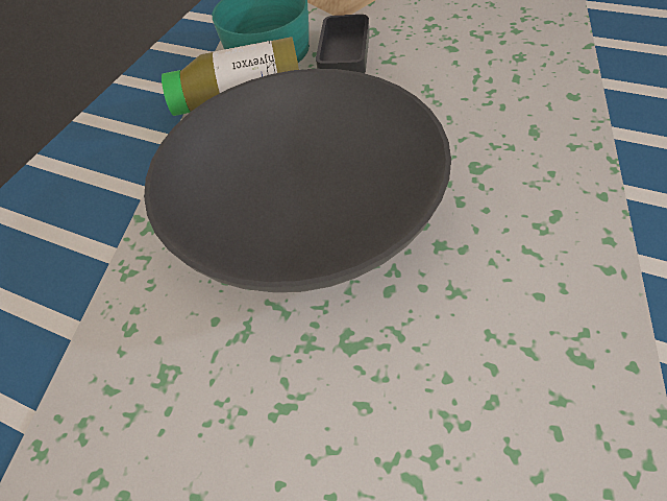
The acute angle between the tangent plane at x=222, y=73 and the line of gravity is 51 degrees.
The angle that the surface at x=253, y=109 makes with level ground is 57 degrees.
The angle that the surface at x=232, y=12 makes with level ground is 84 degrees.
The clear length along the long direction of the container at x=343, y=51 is 62 mm.
